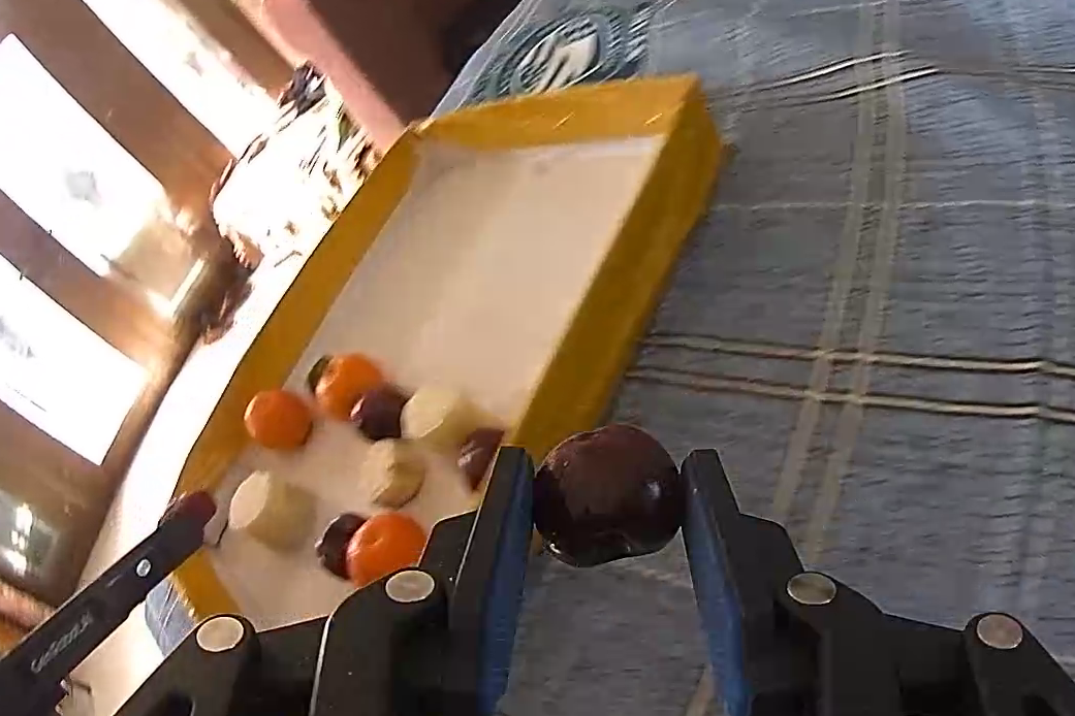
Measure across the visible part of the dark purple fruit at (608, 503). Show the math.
True size: about 2.6 cm
Edges: (591, 430), (621, 559)
Apparent size = sqrt((621 - 591)^2 + (559 - 430)^2) = 132 px
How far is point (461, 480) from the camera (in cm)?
25.4
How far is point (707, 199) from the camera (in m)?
0.281
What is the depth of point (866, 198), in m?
0.239
